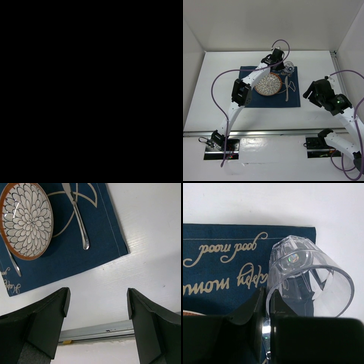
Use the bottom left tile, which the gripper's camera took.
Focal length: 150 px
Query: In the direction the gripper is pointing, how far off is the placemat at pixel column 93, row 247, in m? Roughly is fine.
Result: 0.19 m
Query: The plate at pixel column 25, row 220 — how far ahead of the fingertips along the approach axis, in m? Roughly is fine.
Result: 0.30 m
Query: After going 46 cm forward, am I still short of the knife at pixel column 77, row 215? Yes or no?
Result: no
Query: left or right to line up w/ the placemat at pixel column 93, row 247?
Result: left
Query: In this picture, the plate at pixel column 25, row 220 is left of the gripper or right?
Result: left
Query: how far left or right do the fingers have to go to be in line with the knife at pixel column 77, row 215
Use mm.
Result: 60 mm left
